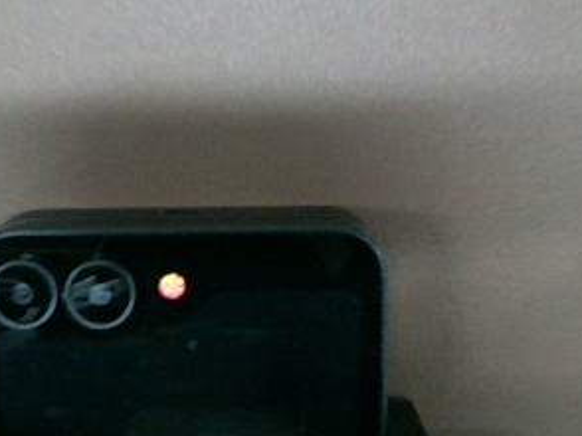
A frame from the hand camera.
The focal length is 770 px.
depth of the spot at pixel (485, 250)
Use mm.
about 146 millimeters
Depth of the spot at pixel (228, 199) from the viewer? Use mm.
about 141 millimeters
How far off is the spot at pixel (181, 230) from whoever took this picture? Use mm.
about 127 millimeters
